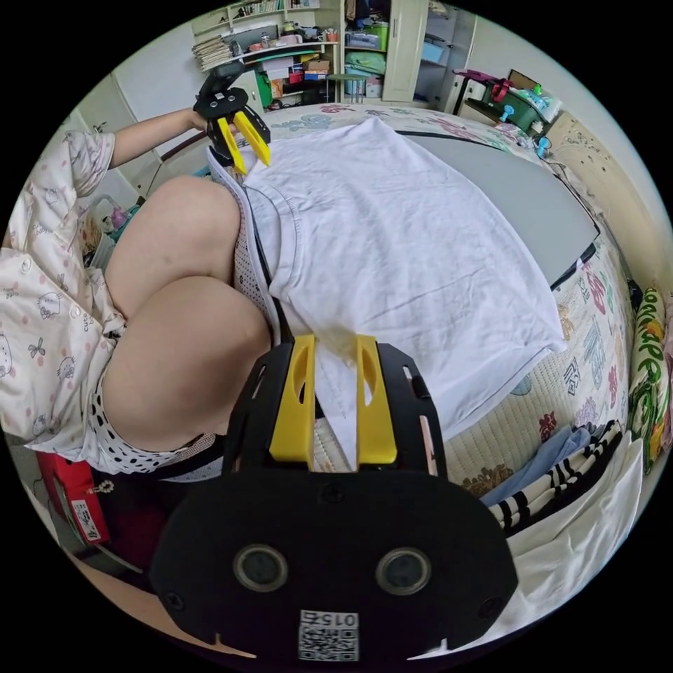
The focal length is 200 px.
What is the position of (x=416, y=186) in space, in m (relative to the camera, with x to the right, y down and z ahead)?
(0.169, -0.341, 0.334)

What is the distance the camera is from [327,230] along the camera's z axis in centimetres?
31.2

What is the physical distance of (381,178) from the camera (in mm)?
340

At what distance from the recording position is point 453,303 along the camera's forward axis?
11.16 inches

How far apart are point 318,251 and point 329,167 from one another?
270 mm

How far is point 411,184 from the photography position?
0.34 meters

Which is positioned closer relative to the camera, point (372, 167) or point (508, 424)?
point (508, 424)

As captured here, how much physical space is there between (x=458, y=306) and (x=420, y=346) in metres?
0.10

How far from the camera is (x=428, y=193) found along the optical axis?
12.95 inches

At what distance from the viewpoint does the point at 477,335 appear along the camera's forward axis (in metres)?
0.28

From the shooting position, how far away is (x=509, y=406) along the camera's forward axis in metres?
0.27

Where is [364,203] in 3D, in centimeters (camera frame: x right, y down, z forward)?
(4.9, -26.8, 32.4)

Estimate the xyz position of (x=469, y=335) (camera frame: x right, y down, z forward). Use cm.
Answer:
(20.7, -1.3, 27.5)

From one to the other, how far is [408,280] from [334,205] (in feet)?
0.67

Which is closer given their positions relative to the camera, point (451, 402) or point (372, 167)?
point (451, 402)

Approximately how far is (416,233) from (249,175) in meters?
0.40

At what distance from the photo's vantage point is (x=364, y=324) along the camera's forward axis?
0.28 metres

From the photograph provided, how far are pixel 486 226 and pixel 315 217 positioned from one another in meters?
0.36

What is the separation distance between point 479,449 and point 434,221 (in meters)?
0.42

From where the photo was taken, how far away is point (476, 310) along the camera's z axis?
281 millimetres
